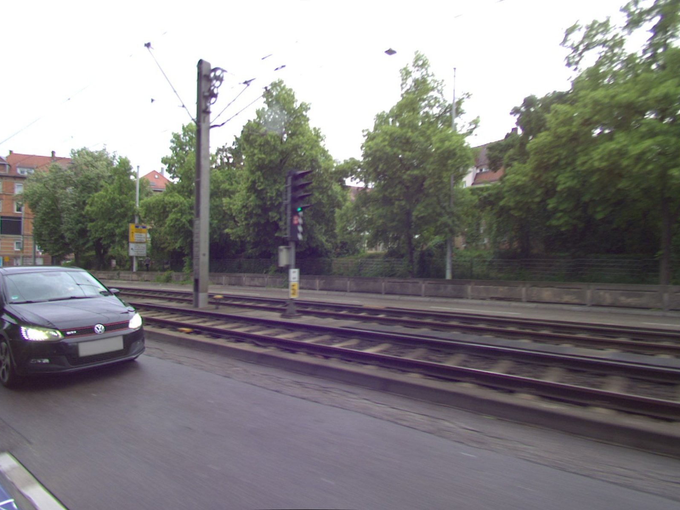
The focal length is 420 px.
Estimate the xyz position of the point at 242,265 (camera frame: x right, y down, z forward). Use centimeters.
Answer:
(-834, 87, 3570)

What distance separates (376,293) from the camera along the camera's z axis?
21.2 metres

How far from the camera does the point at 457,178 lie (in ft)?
70.4

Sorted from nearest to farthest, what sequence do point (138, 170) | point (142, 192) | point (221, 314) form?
1. point (221, 314)
2. point (138, 170)
3. point (142, 192)

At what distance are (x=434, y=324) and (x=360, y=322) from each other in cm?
186

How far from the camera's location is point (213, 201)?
34.6 metres

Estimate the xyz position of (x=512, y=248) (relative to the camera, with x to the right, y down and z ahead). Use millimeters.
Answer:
(10878, -398, 27868)

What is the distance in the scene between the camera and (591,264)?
74.8 feet

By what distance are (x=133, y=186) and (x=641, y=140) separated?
3915 cm

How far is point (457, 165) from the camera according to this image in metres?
17.4

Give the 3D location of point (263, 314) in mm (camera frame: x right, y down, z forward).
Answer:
(-2071, 1561, 11315)

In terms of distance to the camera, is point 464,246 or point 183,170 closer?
point 464,246

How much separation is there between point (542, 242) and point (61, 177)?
4596 cm

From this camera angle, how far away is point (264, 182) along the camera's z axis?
2644 cm

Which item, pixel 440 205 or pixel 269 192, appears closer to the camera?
pixel 440 205

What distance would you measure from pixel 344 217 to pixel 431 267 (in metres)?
6.35

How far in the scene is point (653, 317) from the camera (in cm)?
1400

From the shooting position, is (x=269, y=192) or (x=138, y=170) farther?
(x=138, y=170)

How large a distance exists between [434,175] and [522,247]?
9.03 meters

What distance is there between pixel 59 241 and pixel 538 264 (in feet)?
164

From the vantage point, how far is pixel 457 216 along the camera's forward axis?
23824mm

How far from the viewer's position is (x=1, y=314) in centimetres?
551

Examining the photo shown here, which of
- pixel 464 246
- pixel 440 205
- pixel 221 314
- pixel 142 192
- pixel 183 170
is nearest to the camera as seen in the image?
pixel 221 314
